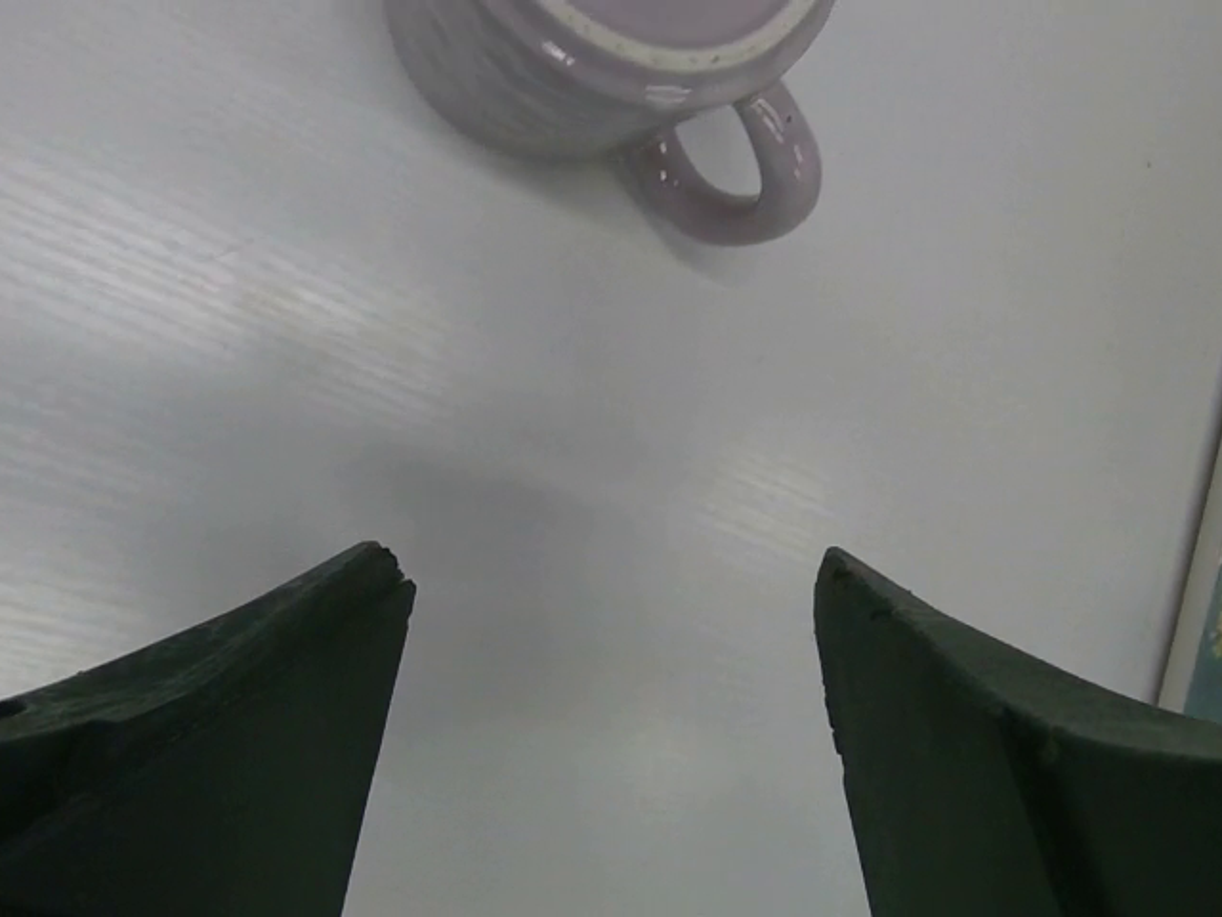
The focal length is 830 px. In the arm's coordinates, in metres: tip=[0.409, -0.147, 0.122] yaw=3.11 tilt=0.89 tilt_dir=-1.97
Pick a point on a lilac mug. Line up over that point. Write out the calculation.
Lilac mug: pixel (562, 77)
Going straight down, the gripper lands at: (472, 498)
Error right in the picture ≈ 0.001 m
Error up in the picture ≈ 0.095 m
Picture right, in the arm's axes = (cos(yaw), sin(yaw)) = (cos(3.11), sin(3.11)) = (-1.000, 0.032)
Picture up, in the arm's axes = (-sin(yaw), cos(yaw)) = (-0.032, -1.000)
Move = error right × picture right + error up × picture up = 0.001 × (-1.000, 0.032) + 0.095 × (-0.032, -1.000) = (-0.004, -0.095) m
New position = tip + move = (0.409, -0.147) + (-0.004, -0.095) = (0.405, -0.242) m
Distance to move = √((-0.004)² + (-0.095)²) = 0.095 m
Already lined up (within 0.02 m)? 0.095 ≥ 0.02, so no
